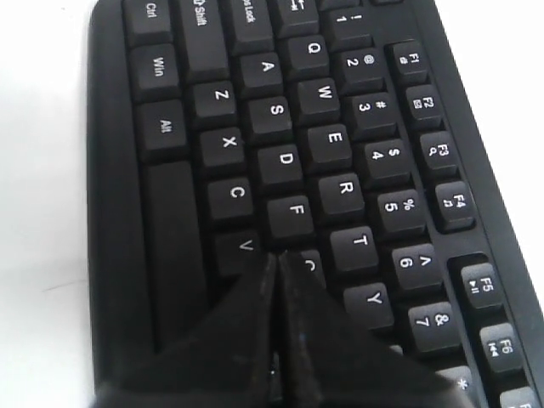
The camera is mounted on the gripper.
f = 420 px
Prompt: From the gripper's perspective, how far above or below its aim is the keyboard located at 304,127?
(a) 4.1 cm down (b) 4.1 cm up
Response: b

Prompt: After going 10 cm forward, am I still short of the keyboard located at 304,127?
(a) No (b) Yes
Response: a

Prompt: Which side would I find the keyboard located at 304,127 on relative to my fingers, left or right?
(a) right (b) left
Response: a

